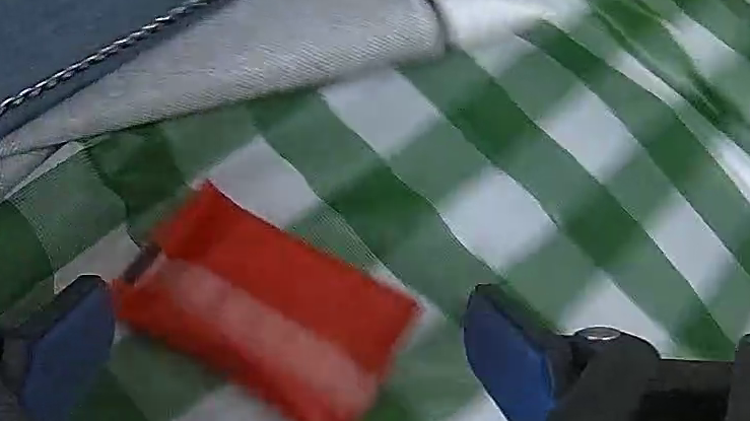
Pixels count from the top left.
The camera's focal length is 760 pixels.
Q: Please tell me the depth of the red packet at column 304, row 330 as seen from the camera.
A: Maybe 21.2 centimeters.
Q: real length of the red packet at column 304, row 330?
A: It comes to about 8.0 centimeters.
